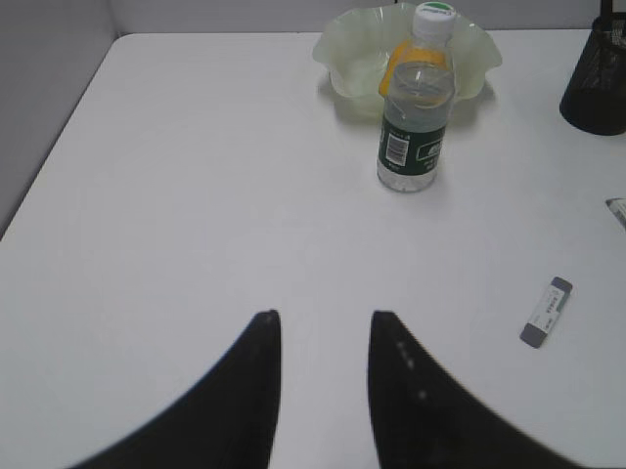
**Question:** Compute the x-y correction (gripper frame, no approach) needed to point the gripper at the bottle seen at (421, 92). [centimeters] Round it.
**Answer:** It's 8 cm to the right and 3 cm up in the gripper's frame.

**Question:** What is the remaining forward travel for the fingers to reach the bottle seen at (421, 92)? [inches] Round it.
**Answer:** Around 12 in forward.

